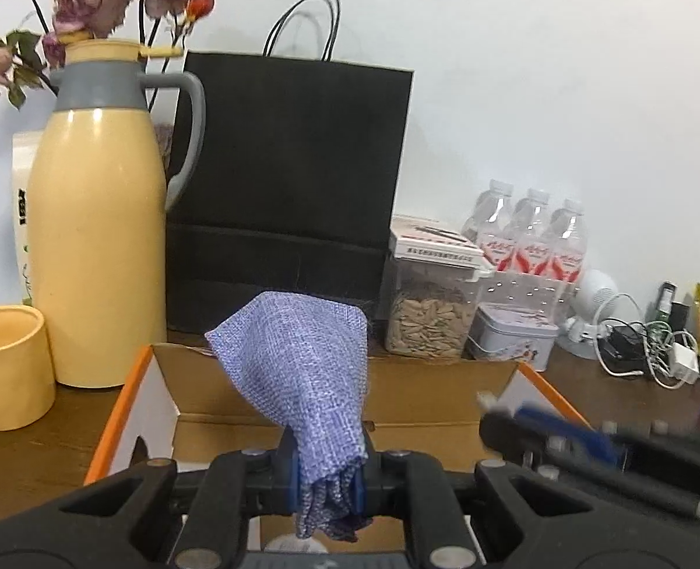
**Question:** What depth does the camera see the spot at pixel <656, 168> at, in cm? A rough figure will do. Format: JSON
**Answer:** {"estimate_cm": 60}

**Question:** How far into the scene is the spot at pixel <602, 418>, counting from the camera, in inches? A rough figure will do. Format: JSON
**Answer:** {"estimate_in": 17}

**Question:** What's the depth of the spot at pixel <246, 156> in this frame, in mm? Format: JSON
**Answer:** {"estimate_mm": 453}

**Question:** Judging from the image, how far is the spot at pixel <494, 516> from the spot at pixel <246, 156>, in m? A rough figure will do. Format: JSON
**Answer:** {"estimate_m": 0.44}

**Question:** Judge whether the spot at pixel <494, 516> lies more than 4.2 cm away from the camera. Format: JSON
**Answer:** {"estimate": true}

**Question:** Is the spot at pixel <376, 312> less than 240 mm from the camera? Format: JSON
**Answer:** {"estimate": false}

